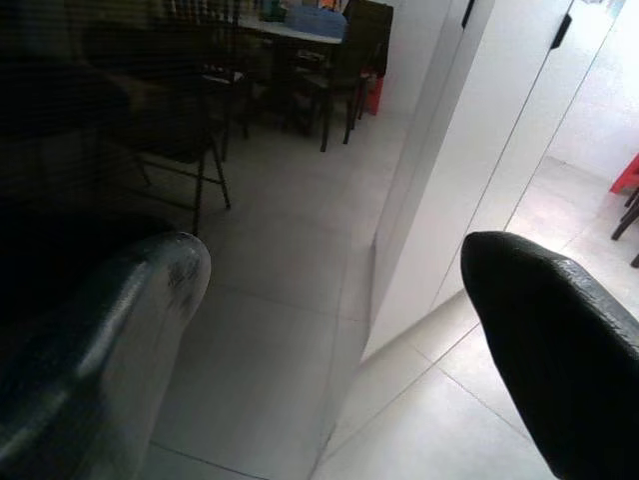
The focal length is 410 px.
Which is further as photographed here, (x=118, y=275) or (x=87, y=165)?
(x=87, y=165)

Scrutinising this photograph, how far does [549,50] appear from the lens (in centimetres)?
80.7

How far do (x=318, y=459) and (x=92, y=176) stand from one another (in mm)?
820

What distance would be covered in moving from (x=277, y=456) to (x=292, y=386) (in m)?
0.156

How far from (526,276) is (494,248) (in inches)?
0.51

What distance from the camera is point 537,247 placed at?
8.4 centimetres

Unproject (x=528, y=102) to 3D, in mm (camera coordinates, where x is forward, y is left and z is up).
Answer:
(862, -448, 284)

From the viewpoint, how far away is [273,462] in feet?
2.879

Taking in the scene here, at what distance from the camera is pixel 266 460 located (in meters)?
0.849

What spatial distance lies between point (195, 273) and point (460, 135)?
2.643 feet

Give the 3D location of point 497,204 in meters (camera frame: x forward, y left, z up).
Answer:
(1.035, -0.457, 0.079)

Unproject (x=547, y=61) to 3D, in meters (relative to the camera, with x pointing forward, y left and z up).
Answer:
(0.823, -0.466, 0.355)

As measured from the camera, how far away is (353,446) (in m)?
0.964

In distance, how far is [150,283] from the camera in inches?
2.84

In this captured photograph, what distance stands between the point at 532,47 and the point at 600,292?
0.880 metres

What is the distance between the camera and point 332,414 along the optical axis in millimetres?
989

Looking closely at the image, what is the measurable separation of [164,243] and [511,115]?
0.932 m

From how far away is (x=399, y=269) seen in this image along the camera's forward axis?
38.18 inches

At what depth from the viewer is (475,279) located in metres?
0.096
